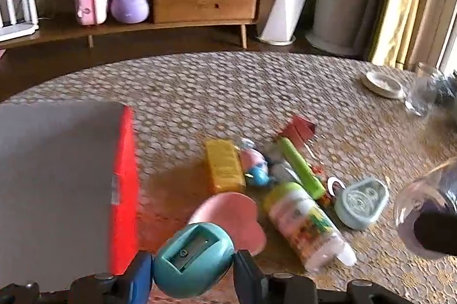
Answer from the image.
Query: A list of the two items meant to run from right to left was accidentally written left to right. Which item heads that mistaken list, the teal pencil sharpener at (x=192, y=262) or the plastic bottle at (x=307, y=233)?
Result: the teal pencil sharpener
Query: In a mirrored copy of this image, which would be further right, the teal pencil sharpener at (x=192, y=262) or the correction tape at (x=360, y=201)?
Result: the teal pencil sharpener
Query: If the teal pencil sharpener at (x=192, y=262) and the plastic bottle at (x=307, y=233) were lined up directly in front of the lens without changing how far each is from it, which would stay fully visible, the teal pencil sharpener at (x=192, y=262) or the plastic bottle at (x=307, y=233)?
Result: the teal pencil sharpener
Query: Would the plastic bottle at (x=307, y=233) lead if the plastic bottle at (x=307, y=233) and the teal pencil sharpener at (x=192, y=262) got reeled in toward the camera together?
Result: no
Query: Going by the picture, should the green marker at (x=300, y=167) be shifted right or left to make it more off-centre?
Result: right
